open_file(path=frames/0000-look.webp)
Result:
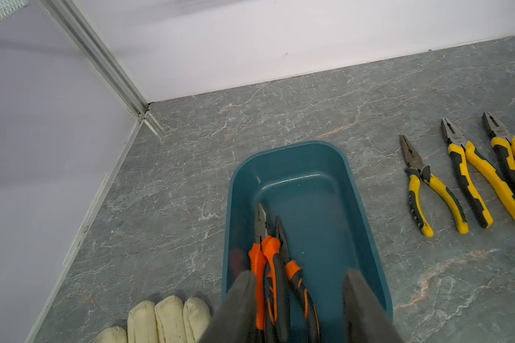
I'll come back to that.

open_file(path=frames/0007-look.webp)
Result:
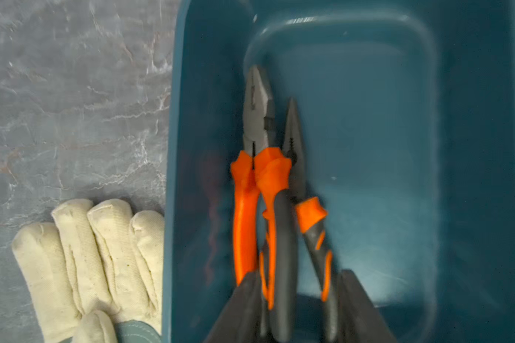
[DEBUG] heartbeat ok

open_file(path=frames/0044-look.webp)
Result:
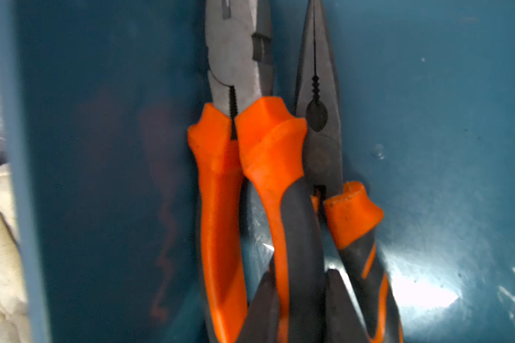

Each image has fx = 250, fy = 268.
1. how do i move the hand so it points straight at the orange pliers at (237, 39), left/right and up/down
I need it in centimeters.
Left by 1.8cm, up by 8.0cm.
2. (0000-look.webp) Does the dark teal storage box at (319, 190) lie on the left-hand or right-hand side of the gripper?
Right.
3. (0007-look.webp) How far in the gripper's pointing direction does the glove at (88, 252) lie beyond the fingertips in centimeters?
Approximately 7.6cm.
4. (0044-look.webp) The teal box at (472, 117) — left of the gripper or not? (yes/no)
No.
